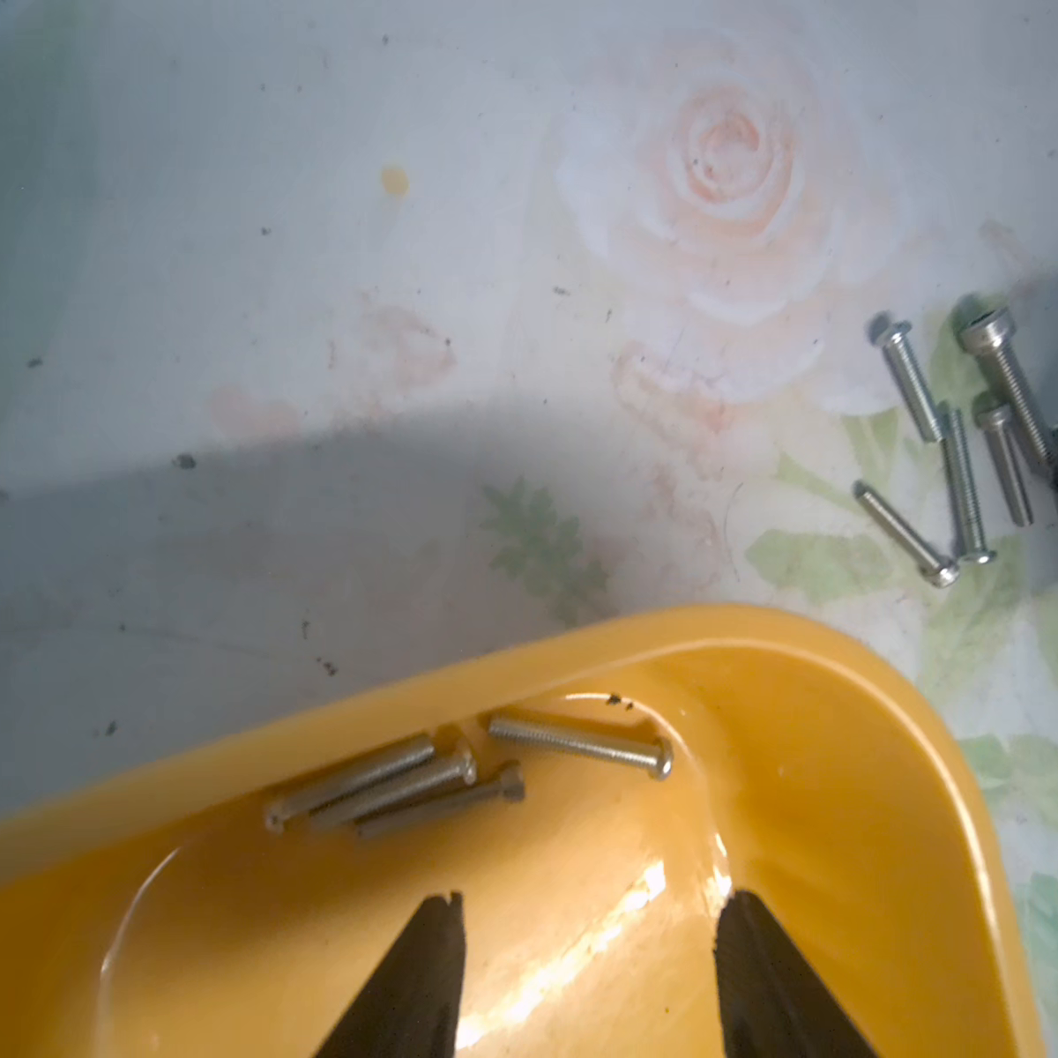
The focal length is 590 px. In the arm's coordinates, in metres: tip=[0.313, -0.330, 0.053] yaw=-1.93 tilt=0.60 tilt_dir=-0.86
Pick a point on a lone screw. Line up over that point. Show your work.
Lone screw: at (582, 748)
Going straight down, the gripper lands at: (534, 817)
Error right in the image: about 0.011 m
Error up in the image: about 0.014 m
Image right, in the arm's axes = (cos(yaw), sin(yaw)) = (cos(-1.93), sin(-1.93)) = (-0.352, -0.936)
Image up, in the arm's axes = (-sin(yaw), cos(yaw)) = (0.936, -0.352)
Move = error right * image right + error up * image up = 0.011 * (-0.352, -0.936) + 0.014 * (0.936, -0.352) = (0.009, -0.015) m
Target = tip + move = (0.313, -0.330) + (0.009, -0.015) = (0.322, -0.345) m
Distance to move = sqrt(0.009^2 + (-0.015)^2) = 0.017 m
Lined up already (within 0.02 m)? 0.017 < 0.02, so yes
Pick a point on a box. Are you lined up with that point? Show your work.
Box: at (860, 696)
Going straight down, the gripper lands at: (534, 817)
Error right in the image: about 0.040 m
Error up in the image: about 0.030 m
Image right, in the arm's axes = (cos(yaw), sin(yaw)) = (cos(-1.93), sin(-1.93)) = (-0.352, -0.936)
Image up, in the arm's axes = (-sin(yaw), cos(yaw)) = (0.936, -0.352)
Move = error right * image right + error up * image up = 0.040 * (-0.352, -0.936) + 0.030 * (0.936, -0.352) = (0.014, -0.048) m
Target = tip + move = (0.313, -0.330) + (0.014, -0.048) = (0.327, -0.378) m
Distance to move = sqrt(0.014^2 + (-0.048)^2) = 0.050 m
Lined up (within 0.02 m)? 0.050 >= 0.02, so no
